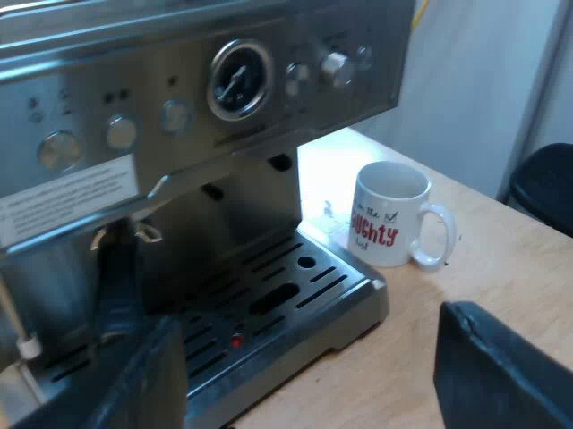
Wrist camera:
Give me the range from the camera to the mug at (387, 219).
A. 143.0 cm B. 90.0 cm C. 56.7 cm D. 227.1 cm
C.
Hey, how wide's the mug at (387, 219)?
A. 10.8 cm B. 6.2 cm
A.
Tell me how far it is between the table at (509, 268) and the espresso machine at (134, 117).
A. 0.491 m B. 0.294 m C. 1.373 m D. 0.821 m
A.
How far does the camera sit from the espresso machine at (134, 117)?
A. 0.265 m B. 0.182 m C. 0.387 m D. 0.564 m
A.
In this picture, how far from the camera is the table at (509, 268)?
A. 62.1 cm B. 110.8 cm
A.
